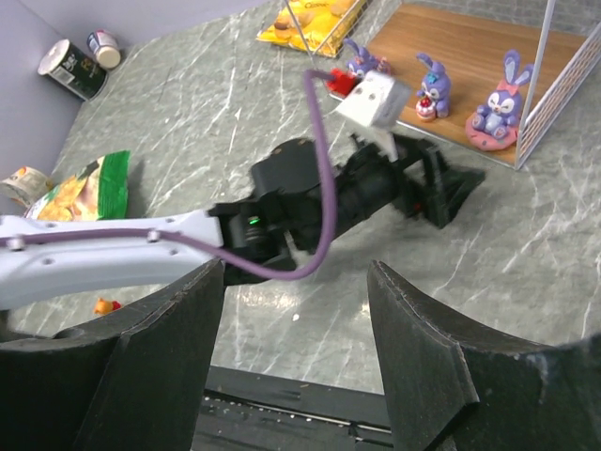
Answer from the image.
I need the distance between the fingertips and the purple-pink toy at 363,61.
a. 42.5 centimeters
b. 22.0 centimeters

a.

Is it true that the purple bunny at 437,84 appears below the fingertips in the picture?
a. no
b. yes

a.

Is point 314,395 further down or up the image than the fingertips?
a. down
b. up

a.

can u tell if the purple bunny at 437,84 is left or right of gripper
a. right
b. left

a.

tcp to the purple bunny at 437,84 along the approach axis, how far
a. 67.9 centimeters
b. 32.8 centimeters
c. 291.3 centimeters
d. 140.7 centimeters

b.

